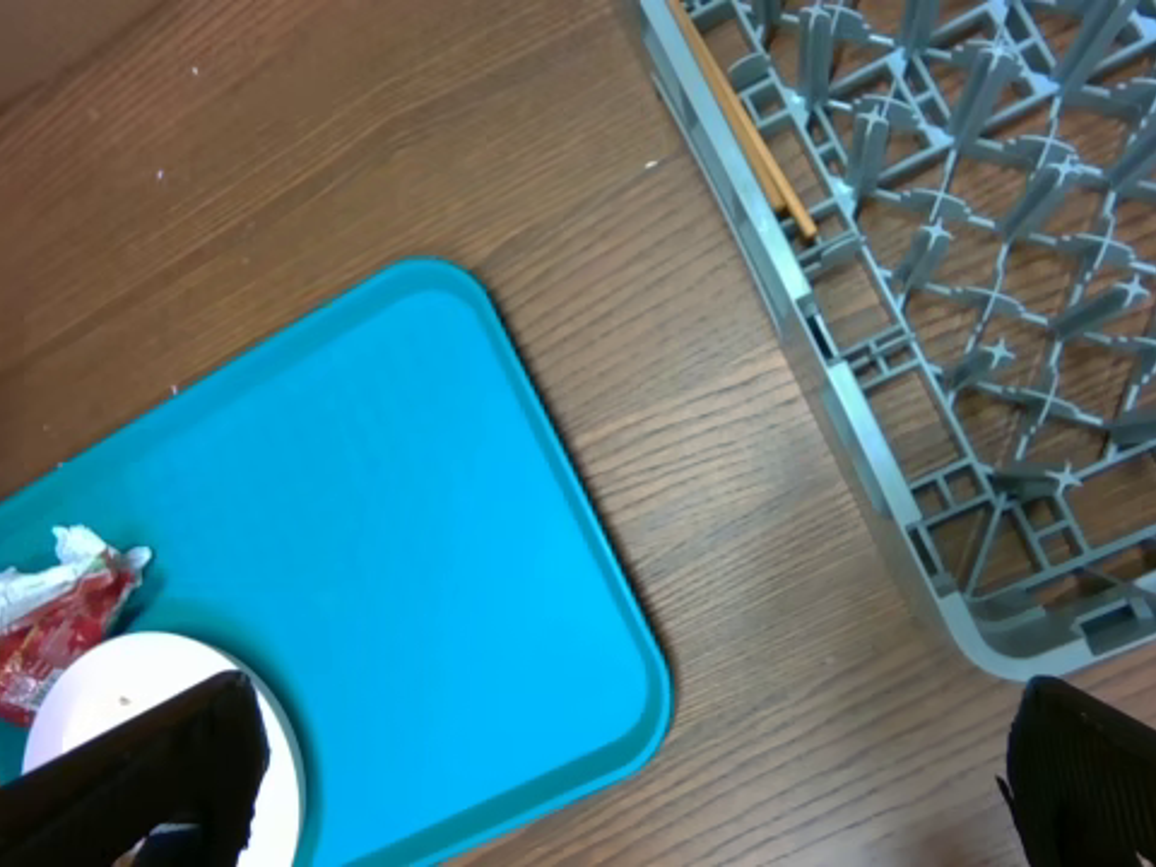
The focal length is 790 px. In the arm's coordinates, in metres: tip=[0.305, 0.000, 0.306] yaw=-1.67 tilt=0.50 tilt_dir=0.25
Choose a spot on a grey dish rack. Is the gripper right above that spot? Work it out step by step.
Grey dish rack: pixel (1118, 434)
Where the gripper would land: (751, 522)
Gap right in the picture ≈ 0.167 m
Gap up in the picture ≈ 0.044 m
Picture right, in the arm's axes = (cos(yaw), sin(yaw)) = (cos(-1.67), sin(-1.67)) = (-0.099, -0.995)
Picture up, in the arm's axes = (-sin(yaw), cos(yaw)) = (0.995, -0.099)
Move = gap right * picture right + gap up * picture up = 0.167 * (-0.099, -0.995) + 0.044 * (0.995, -0.099) = (0.027, -0.171) m
New position = tip + move = (0.305, 0.000) + (0.027, -0.171) = (0.332, -0.171) m
Distance to move = sqrt(0.027^2 + (-0.171)^2) = 0.173 m
Lined up (within 0.02 m)? 0.173 >= 0.02, so no
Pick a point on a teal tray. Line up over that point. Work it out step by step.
Teal tray: pixel (343, 490)
Where the gripper would land: (751, 522)
Gap right in the picture ≈ -0.235 m
Gap up in the picture ≈ 0.014 m
Picture right, in the arm's axes = (cos(yaw), sin(yaw)) = (cos(-1.67), sin(-1.67)) = (-0.099, -0.995)
Picture up, in the arm's axes = (-sin(yaw), cos(yaw)) = (0.995, -0.099)
Move = gap right * picture right + gap up * picture up = -0.235 * (-0.099, -0.995) + 0.014 * (0.995, -0.099) = (0.037, 0.232) m
New position = tip + move = (0.305, 0.000) + (0.037, 0.232) = (0.342, 0.232) m
Distance to move = sqrt(0.037^2 + 0.232^2) = 0.235 m
Lined up already (within 0.02 m)? 0.235 >= 0.02, so no
